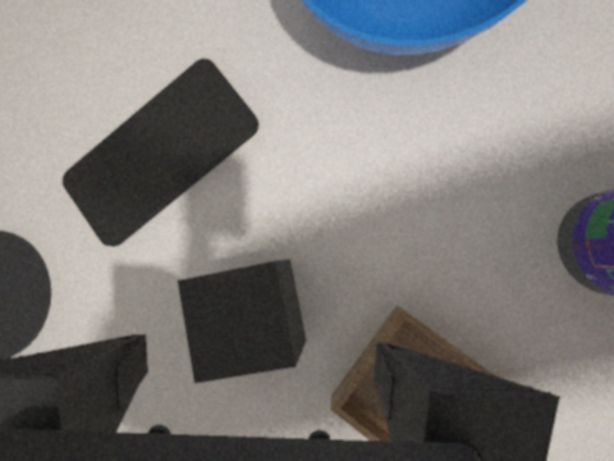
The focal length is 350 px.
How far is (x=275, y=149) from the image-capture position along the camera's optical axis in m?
0.250

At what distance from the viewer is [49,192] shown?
265 mm

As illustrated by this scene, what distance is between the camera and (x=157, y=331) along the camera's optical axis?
249 millimetres

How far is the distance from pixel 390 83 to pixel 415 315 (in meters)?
0.158

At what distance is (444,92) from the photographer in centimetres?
24.1

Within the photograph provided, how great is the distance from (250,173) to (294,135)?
0.042m

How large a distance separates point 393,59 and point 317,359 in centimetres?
21.1

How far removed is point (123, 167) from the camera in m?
0.252

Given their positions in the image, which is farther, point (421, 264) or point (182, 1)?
point (182, 1)

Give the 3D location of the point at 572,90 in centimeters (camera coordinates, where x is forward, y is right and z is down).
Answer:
(23.3, 17.1, -9.0)

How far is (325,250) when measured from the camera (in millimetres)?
242

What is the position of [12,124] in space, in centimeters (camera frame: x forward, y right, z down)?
(27.2, -23.4, -8.4)

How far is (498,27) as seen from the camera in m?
0.241

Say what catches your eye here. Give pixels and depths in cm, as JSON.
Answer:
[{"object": "phone", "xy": [160, 153], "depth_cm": 25.0}, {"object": "cube", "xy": [242, 320], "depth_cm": 18.7}]

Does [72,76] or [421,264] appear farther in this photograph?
[72,76]

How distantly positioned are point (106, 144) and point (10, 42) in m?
0.130

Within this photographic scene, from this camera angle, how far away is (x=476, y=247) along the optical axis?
0.763 ft
